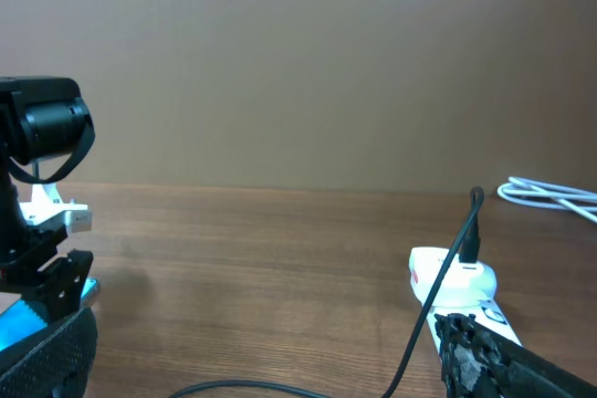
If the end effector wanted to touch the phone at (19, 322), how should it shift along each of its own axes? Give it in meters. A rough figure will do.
left: 0.24, down: 0.18, forward: 0.19
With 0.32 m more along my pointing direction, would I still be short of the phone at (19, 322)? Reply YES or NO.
NO
